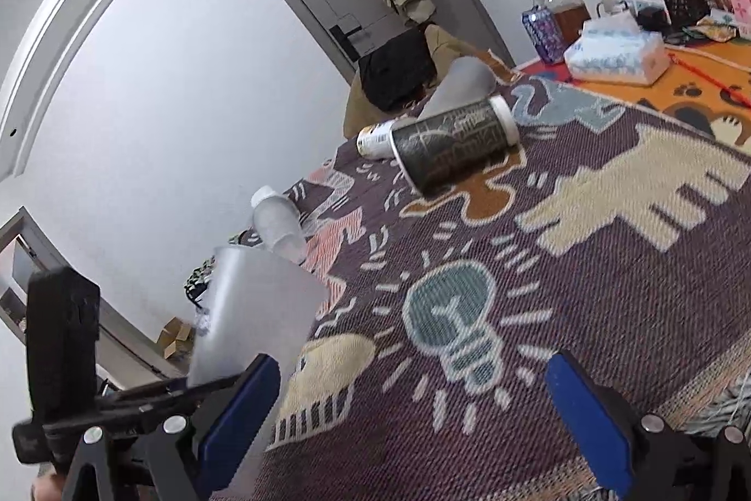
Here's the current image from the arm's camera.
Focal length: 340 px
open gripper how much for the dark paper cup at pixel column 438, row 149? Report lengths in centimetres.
7.7cm
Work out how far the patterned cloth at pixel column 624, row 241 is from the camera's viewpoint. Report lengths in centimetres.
20.7cm
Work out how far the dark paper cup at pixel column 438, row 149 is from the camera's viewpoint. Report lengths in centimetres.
35.6cm
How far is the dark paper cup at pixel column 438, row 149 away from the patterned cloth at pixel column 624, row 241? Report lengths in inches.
8.7in
